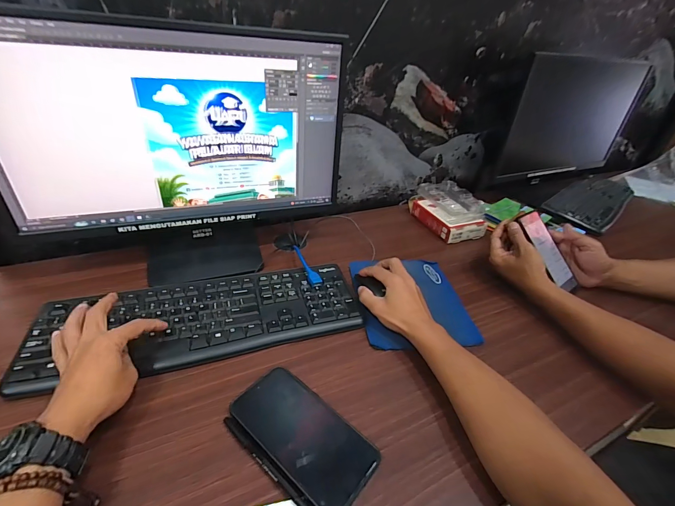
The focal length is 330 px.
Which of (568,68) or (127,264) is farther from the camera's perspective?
(568,68)

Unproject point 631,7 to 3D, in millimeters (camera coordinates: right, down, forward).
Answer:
(806, -672, 912)

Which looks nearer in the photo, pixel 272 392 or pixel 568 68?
pixel 272 392

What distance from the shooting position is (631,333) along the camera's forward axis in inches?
17.84

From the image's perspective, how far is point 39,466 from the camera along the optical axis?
26.4cm

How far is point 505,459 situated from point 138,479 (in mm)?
355

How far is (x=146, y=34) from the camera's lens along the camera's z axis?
1.377 feet

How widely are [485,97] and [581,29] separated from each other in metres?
0.339

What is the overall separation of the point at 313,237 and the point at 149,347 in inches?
14.19

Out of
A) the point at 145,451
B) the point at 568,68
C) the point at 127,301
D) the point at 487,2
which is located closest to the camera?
the point at 145,451

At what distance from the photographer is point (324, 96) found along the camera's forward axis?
0.541m

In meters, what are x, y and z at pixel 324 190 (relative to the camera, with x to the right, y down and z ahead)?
(-0.025, -0.118, 0.627)

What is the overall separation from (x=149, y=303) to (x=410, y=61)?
2.245 feet

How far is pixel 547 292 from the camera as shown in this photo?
53.6 centimetres

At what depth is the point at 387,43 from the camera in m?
0.666

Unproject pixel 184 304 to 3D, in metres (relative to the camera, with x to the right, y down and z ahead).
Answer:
(-0.224, 0.076, 0.489)

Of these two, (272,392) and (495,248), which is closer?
(272,392)

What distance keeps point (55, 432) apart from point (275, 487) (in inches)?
7.82

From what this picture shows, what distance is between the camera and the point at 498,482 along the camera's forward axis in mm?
325

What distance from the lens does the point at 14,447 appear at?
0.266 meters

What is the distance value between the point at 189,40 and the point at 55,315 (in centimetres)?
41.1

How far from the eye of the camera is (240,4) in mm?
532

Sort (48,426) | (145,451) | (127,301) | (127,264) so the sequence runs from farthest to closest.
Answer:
(127,264) → (127,301) → (145,451) → (48,426)
